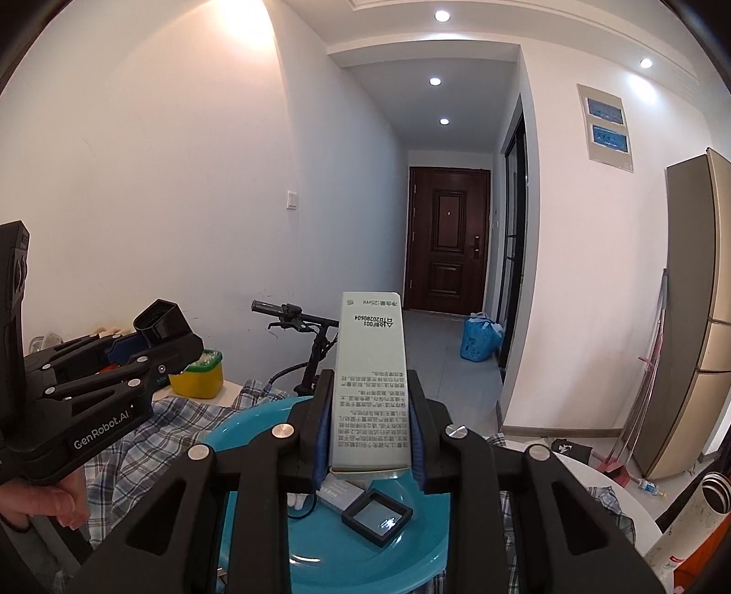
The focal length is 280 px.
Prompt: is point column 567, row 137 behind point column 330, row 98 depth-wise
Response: no

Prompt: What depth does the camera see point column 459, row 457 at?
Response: 0.066 metres

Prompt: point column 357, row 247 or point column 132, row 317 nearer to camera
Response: point column 132, row 317

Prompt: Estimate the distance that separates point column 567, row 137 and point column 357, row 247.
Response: 1.773 metres

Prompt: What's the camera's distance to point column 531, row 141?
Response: 1.240 metres

